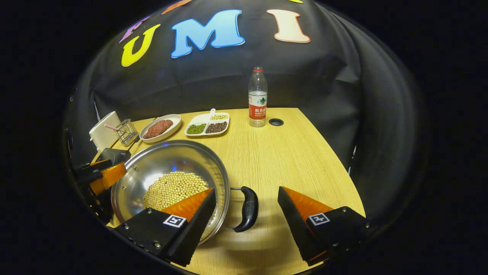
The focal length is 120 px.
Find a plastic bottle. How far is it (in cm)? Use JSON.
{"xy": [258, 84], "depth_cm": 33.6}
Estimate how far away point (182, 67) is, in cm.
42.1
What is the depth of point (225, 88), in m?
0.502
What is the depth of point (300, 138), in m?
0.347
